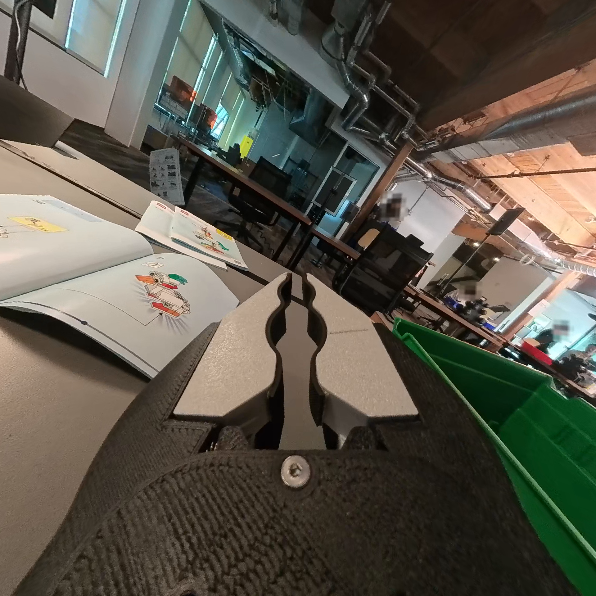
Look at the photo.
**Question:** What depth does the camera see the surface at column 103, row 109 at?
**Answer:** roughly 390.5 cm

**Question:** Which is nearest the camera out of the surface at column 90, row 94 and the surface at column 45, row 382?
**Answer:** the surface at column 45, row 382

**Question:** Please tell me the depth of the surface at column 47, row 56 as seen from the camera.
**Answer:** roughly 288.2 cm

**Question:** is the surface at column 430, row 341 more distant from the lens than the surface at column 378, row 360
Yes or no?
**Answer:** yes

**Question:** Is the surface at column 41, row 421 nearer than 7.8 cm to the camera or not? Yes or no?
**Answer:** no

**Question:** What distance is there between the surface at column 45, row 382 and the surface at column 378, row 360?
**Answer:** roughly 16.9 cm

